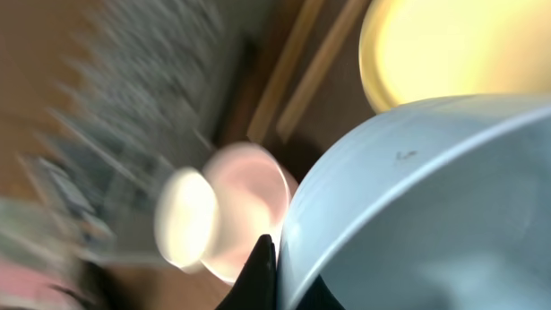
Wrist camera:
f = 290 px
Query: Which would the camera see as farther away: the surface at (39, 115) or the surface at (485, 55)?
Result: The surface at (39, 115)
Query: How far is the surface at (80, 69) from me, looking through this camera, in centimeters? Round it. Say it as you would aloud.
Result: Seventy-two centimetres
Query: Which one is farther, camera-wise: the surface at (90, 174) or the surface at (218, 31)?
Result: The surface at (90, 174)
Query: How far away does the surface at (355, 199) sit from the point where this was shot, in centimeters? Round it. Say it as you would aloud.
Result: Seven centimetres
Query: Depth estimate for the surface at (157, 292), please. (Unit: centimeters) Round it. Say it as you would aloud.
Result: Forty centimetres
Query: Report the point-to-point distance between the surface at (218, 31) and the surface at (355, 199). (Unit: centimeters) Round it. Say it as you would aloud.
Result: Thirty-three centimetres
Query: In the actual world, the surface at (80, 69) is how far from the surface at (485, 55), in centimeters? Round it. Say it as you would aloud.
Result: Eighty-three centimetres
